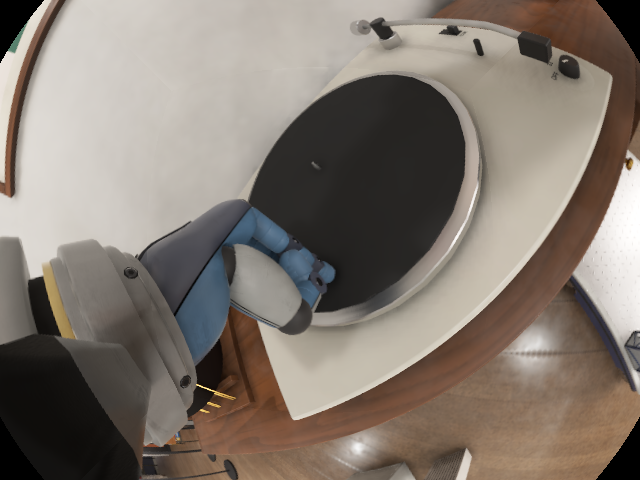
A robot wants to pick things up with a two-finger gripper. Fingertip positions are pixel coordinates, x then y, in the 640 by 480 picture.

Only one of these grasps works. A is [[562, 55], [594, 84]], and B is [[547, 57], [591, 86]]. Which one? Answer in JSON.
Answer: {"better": "B", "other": "slips"}

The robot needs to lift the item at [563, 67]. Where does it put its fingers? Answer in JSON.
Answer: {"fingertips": [[547, 63], [589, 78]]}

